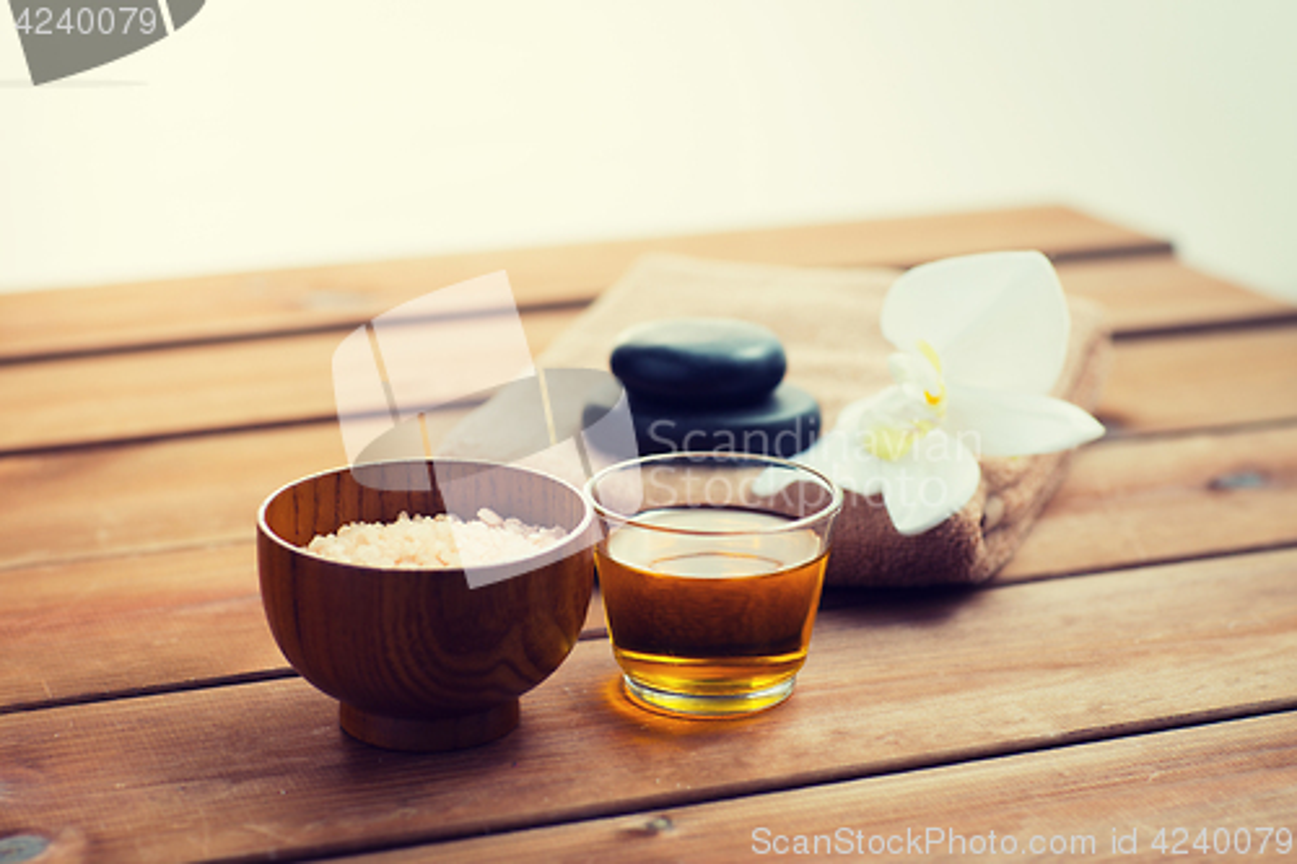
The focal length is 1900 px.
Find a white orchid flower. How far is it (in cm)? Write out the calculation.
Location: (958, 387)
Edge pixels: (875, 494), (1049, 263)
Span in pixels = sqrt((1049 - 875)^2 + (494 - 263)^2) = 289 px
Physical span: about 10.8 cm
Depth = focal length * physical span / span in pixels = 1900 * 10.8 / 289 = 71.0 cm
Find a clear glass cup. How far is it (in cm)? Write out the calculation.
Location: (712, 577)
Edge pixels: (701, 714), (719, 455)
Span in pixels = sqrt((719 - 701)^2 + (714 - 455)^2) = 260 px
Physical span: about 8.4 cm
Depth = focal length * physical span / span in pixels = 1900 * 8.4 / 260 = 61.4 cm
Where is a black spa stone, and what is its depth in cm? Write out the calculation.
Location: (719, 426)
Edge pixels: (584, 421), (818, 426)
Span in pixels = sqrt((818 - 584)^2 + (426 - 421)^2) = 234 px
Physical span: about 9.0 cm
Depth = focal length * physical span / span in pixels = 1900 * 9.0 / 234 = 73.1 cm
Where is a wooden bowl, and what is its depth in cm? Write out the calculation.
Location: (424, 613)
Edge pixels: (263, 592), (584, 611)
Span in pixels = sqrt((584 - 263)^2 + (611 - 592)^2) = 322 px
Physical span: about 9.7 cm
Depth = focal length * physical span / span in pixels = 1900 * 9.7 / 322 = 57.2 cm
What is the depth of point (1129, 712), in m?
0.617
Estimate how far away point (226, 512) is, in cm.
77.5
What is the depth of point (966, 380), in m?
0.723
